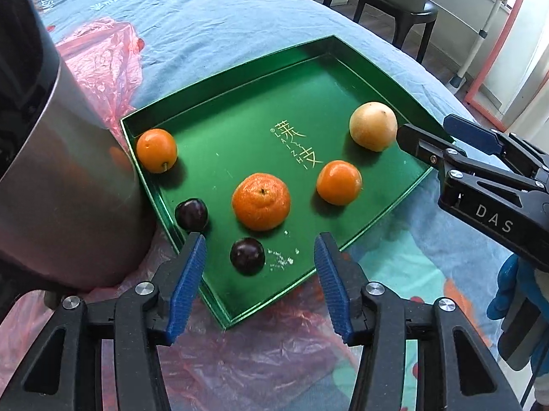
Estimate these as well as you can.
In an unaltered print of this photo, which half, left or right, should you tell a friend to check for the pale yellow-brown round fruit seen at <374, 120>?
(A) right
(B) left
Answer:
(A)
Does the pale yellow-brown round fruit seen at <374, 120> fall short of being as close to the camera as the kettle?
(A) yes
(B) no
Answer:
(A)
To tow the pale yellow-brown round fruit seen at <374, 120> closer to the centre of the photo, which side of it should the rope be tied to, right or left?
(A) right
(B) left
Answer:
(B)
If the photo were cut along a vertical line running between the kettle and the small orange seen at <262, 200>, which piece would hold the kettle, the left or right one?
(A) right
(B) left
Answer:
(B)
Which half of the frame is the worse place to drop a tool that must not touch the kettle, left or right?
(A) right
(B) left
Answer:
(B)
